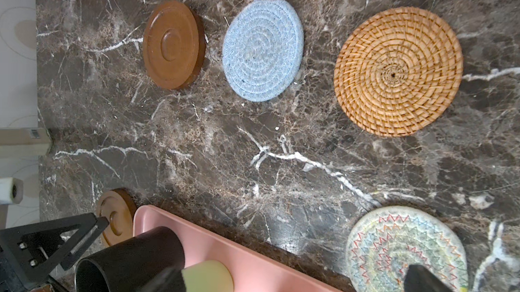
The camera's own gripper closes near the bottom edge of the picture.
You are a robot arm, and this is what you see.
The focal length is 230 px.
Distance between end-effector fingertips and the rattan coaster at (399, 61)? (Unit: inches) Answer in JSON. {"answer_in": 7.5}
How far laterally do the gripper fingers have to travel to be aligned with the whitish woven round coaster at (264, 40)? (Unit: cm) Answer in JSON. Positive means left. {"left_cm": 3.6}
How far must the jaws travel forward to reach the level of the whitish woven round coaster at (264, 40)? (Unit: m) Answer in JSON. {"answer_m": 0.220}
